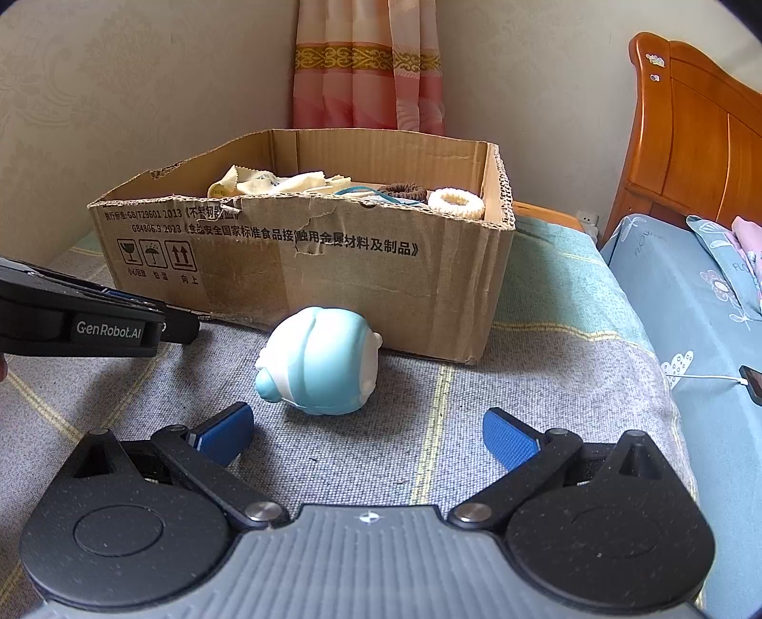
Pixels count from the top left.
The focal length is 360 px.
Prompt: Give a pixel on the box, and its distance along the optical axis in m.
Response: (305, 257), 0.158 m

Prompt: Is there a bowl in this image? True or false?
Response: False

